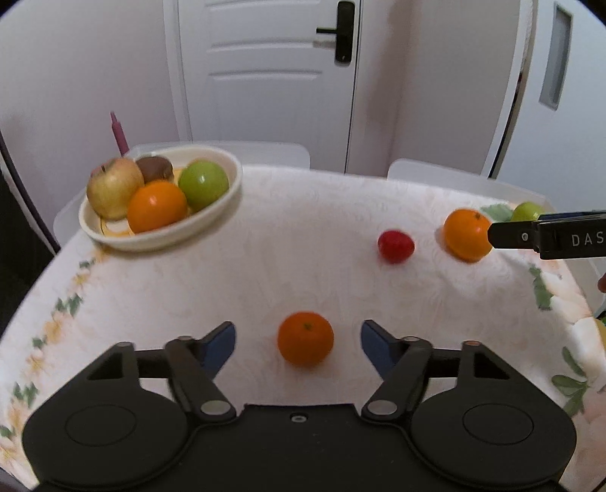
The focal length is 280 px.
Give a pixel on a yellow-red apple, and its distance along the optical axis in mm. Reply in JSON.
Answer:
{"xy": [114, 187], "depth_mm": 246}

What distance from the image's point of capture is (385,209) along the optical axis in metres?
0.315

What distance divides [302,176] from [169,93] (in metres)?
1.138

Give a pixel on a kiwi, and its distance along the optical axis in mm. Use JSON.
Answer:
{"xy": [155, 168], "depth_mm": 309}

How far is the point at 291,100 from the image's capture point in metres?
1.066

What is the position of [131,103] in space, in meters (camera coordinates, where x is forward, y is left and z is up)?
(0.819, 0.645, 0.613)

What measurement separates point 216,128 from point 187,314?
1.235 meters

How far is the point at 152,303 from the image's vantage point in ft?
0.703

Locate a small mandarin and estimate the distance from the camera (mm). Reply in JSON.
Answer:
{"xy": [305, 338], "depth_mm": 168}

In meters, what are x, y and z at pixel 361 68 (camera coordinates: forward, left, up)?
(0.919, -0.250, 0.775)

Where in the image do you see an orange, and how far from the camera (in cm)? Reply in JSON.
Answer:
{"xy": [156, 206], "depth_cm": 22.3}

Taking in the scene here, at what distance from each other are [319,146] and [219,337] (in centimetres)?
122.7

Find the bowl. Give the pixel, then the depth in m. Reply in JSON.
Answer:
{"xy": [227, 197], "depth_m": 0.265}

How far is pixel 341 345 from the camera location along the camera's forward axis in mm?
196

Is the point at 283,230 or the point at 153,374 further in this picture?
the point at 283,230

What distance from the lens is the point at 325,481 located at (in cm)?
3.9

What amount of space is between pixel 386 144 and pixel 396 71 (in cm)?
34.5

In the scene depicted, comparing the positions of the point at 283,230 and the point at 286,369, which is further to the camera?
the point at 283,230

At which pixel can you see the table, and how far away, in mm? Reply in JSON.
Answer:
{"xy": [303, 273], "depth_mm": 245}

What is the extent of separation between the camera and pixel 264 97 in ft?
3.503

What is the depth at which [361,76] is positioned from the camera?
94.3 cm

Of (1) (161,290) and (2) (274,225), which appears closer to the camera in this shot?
(1) (161,290)

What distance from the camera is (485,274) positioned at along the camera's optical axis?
247mm
